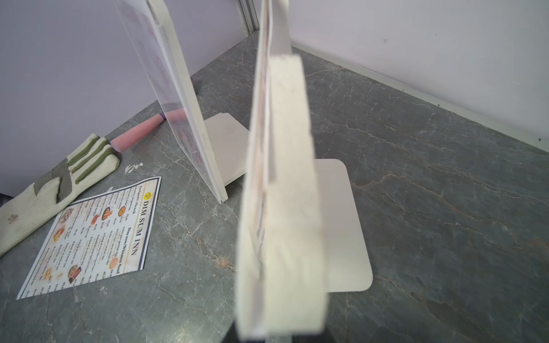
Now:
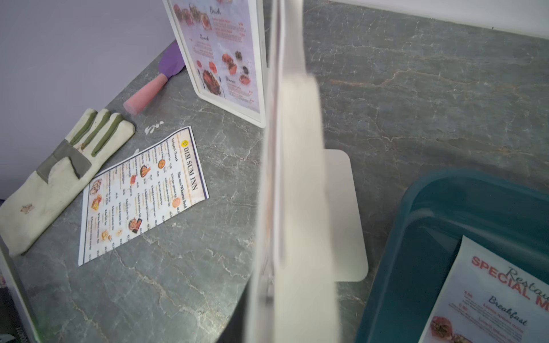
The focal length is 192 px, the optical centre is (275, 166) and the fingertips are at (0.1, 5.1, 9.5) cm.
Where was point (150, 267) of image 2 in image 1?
[63, 331]
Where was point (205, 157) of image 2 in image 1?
[158, 218]
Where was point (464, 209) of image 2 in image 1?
out of view
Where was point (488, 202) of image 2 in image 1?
out of view
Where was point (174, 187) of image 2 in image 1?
[119, 244]
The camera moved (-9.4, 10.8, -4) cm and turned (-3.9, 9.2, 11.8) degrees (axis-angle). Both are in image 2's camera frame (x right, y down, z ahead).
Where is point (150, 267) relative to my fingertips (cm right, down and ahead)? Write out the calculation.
Match in image 1: (63, 331)
Lens distortion: small
Without the rotation = (63, 331) rotated by (3.9, -9.2, -11.8) degrees = (46, 386)
Shift in y = 386 - 267 = 119 px
Pixels from centre = 386 - 166 = 220 px
Depth = (focal length · move down - pixels from centre · move ahead) / shift = (192 · 10.8 - 220 · (-4)) / 119 = (2073.6 - (-880)) / 119 = 2953.6 / 119 = 24.8 cm
Right of the camera ≈ -16.2 cm
Down from the camera ≈ 12.1 cm
From the fingertips = (right, down, depth) - fingertips = (-16.2, 12.1, 24.8) - (0.1, 5.1, 9.5) = (-16.3, 7.0, 15.3) cm
Between the fingers? no
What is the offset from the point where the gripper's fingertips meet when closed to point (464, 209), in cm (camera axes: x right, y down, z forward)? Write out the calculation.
Match in image 1: out of view, so can't triangulate
Estimated depth ≈ 19.6 cm
Right of the camera ≈ 19.3 cm
Down from the camera ≈ 4.1 cm
From the fingertips = (right, down, depth) - fingertips = (19.3, 4.1, 19.6) - (0.1, 5.1, 9.5) = (19.2, -1.0, 10.1) cm
Between the fingers? no
